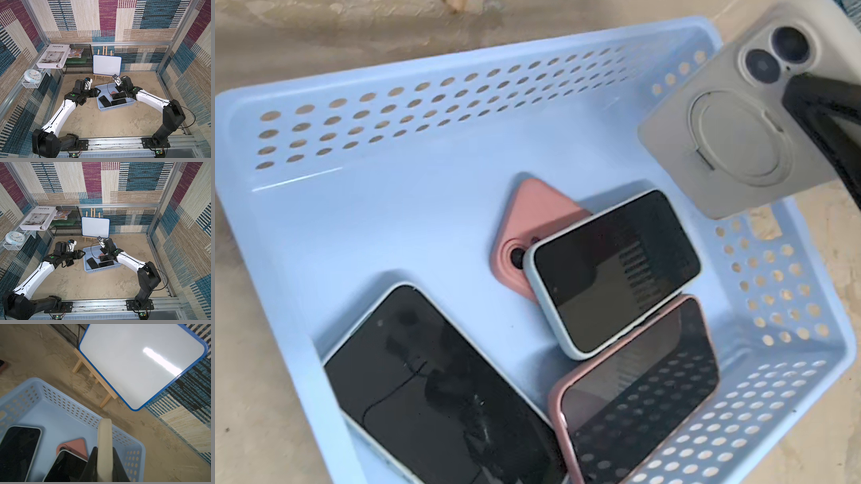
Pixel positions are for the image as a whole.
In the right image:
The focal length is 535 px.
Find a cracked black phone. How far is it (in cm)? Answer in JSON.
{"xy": [445, 416], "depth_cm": 28.6}
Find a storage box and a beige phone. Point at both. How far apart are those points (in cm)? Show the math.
Storage box: pixel (445, 84), depth ≈ 27.8 cm
Beige phone: pixel (741, 134), depth ≈ 26.3 cm
Offset across the image ≈ 15.1 cm
Depth offset = 27.8 - 26.3 = 1.5 cm
Total distance = √(offset across the image² + depth offset²) = √(15.1² + 1.5²) = 15.2 cm
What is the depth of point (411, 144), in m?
0.325
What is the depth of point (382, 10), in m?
0.341
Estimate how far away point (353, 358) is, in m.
0.270
